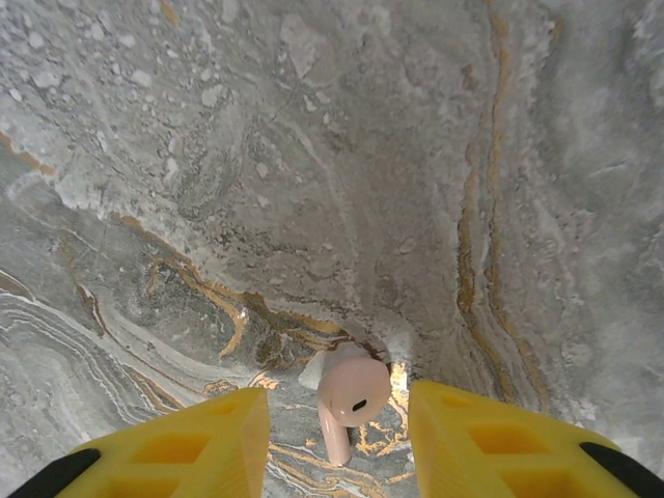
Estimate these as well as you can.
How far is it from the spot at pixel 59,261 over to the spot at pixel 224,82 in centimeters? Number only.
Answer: 6.4
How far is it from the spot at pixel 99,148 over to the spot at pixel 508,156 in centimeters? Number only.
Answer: 9.0
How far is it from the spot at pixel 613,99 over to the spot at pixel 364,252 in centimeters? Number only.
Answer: 5.6
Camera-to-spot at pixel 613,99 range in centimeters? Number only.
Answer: 7.5
